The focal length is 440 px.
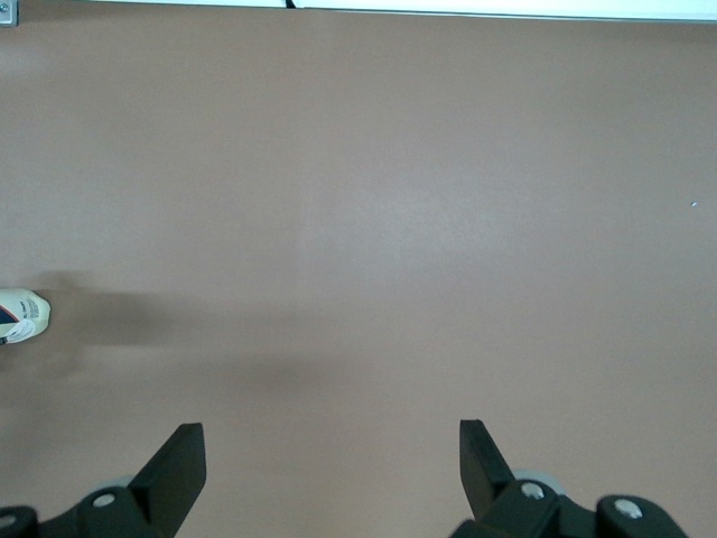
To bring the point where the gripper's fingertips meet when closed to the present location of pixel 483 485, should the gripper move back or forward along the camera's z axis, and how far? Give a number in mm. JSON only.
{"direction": "back", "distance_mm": 44}

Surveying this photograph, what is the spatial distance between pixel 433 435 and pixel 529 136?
1.520 ft

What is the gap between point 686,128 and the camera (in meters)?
0.639

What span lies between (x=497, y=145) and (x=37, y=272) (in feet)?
2.270

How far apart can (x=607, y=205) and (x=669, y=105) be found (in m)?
0.174

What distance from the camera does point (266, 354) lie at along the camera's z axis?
0.630 metres

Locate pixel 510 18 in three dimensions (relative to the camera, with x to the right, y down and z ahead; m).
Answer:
(0.218, -0.369, 0.629)

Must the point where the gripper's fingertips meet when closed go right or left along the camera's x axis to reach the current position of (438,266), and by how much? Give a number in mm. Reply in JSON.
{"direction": "right", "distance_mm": 124}

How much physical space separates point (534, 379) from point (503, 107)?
0.405 m

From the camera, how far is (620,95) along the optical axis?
0.636m

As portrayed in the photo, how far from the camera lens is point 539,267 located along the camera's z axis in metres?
0.639

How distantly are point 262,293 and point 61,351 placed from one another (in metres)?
0.303

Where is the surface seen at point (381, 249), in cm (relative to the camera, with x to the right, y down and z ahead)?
(2.9, -3.1, 63.2)

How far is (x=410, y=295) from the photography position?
2.083ft

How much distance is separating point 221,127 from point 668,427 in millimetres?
801

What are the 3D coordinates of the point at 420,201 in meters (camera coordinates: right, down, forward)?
(0.086, -0.101, 0.632)

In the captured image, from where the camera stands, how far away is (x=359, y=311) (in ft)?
2.077

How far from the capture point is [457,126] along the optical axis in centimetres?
63.1

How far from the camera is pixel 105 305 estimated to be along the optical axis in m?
0.621

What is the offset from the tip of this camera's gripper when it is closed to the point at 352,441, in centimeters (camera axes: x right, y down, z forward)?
(-0.2, 19.1, 47.3)

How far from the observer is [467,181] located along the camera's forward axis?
2.077 feet

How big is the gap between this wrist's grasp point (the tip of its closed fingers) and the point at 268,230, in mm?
494
